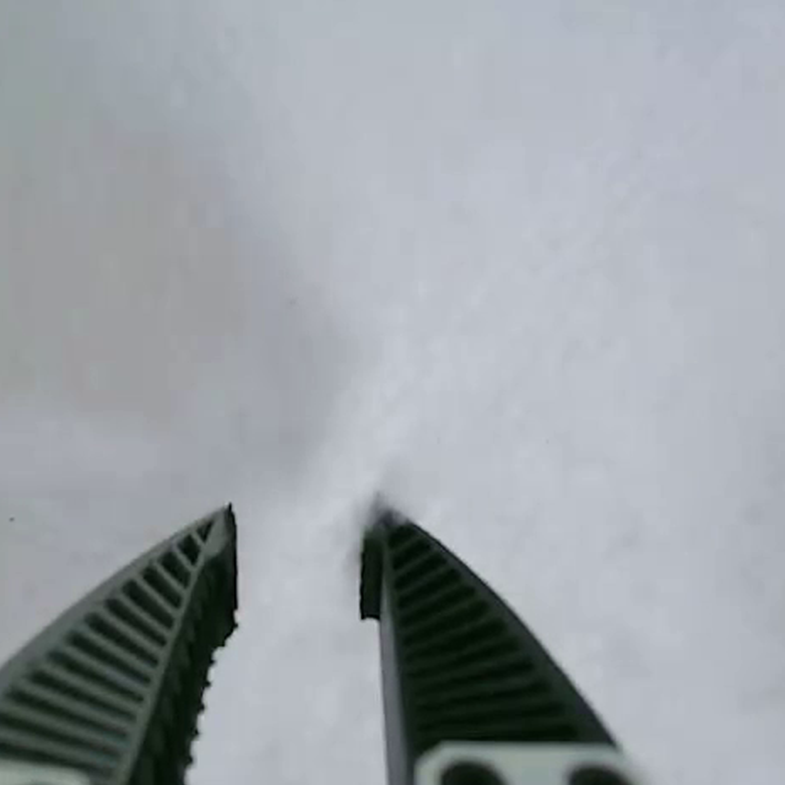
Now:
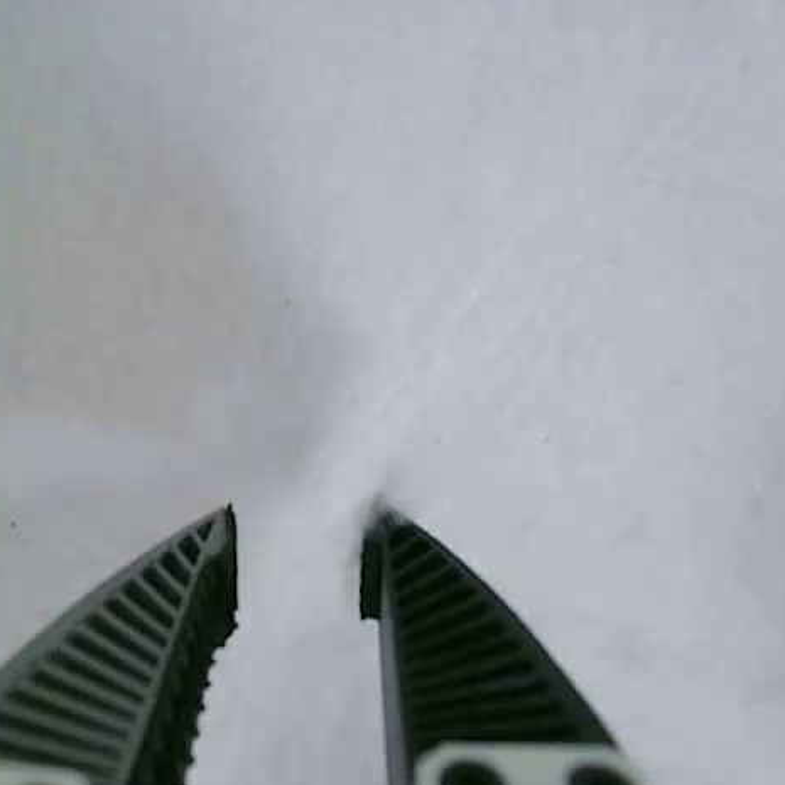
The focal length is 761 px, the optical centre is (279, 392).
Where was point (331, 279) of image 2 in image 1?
[333, 280]
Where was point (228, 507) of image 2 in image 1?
[228, 507]
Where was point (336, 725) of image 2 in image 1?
[335, 725]
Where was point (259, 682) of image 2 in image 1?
[258, 683]
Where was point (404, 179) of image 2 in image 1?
[405, 181]
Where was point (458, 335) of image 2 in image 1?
[458, 336]
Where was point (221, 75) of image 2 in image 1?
[225, 76]
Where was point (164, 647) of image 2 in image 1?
on the gripper
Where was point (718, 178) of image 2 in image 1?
[716, 183]
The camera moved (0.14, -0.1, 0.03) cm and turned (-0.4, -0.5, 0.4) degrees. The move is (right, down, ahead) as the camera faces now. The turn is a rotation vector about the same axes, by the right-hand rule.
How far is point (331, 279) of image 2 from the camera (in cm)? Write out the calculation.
Same point in image 1: (333, 280)
Lens distortion: small
Corrected for the turn = (333, 280) rotated by (0.4, 0.5, -0.4) degrees = (339, 274)
Disparity in x = 339 - 331 = 8 px, too small to triangulate
Estimated depth: about 14.6 cm
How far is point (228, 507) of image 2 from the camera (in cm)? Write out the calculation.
Same point in image 1: (228, 507)
Lens distortion: small
Corrected for the turn = (228, 507) rotated by (0.4, 0.5, -0.4) degrees = (236, 502)
Disparity in x = 236 - 228 = 8 px, too small to triangulate
Estimated depth: about 14.2 cm
